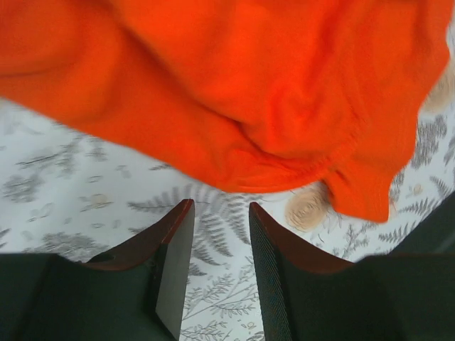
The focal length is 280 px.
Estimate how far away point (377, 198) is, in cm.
23.6
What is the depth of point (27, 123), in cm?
15.6
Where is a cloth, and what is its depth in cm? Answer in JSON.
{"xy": [257, 96], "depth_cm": 15.9}
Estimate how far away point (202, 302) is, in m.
0.23
